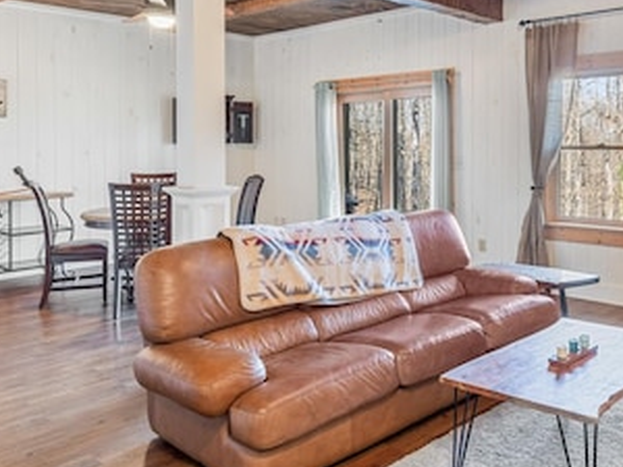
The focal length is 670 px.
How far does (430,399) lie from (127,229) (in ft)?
10.2

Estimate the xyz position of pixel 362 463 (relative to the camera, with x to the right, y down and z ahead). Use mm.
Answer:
(214, 931, 2725)

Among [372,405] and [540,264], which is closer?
[372,405]

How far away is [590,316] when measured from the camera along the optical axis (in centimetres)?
492

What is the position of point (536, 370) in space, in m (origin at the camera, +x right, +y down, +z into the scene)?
(0.85, 0.52, 2.46)

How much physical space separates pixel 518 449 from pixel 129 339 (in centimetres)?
284

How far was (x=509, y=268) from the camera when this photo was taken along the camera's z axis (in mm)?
4274

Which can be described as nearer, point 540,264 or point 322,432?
point 322,432

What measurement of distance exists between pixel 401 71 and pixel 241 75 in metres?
2.53

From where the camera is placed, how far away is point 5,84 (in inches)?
268

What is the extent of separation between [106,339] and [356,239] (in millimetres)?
2049

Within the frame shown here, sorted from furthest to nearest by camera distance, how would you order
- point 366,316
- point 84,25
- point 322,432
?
point 84,25, point 366,316, point 322,432

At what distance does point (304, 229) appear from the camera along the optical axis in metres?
3.48

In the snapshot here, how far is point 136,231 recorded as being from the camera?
210 inches

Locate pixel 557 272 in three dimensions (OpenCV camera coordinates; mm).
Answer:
(1635, 263, 4297)

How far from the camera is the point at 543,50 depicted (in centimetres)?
545

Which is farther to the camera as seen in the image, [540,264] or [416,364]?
[540,264]

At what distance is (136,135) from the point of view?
7.68 m

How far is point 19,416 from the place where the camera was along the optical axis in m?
3.42

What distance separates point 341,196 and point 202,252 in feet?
15.0

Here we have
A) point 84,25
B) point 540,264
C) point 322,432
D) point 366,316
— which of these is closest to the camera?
point 322,432

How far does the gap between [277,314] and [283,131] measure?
533 centimetres

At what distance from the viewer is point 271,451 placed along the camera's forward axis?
8.09ft
